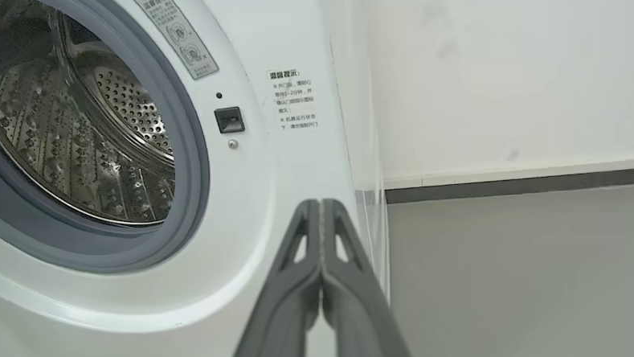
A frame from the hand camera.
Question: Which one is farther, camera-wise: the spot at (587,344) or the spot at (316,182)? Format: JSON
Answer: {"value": "spot at (587,344)"}

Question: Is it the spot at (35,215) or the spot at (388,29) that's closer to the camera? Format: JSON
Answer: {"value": "spot at (35,215)"}

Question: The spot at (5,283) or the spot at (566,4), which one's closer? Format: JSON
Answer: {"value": "spot at (5,283)"}

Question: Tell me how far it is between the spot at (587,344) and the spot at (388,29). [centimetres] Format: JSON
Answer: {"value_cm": 68.2}

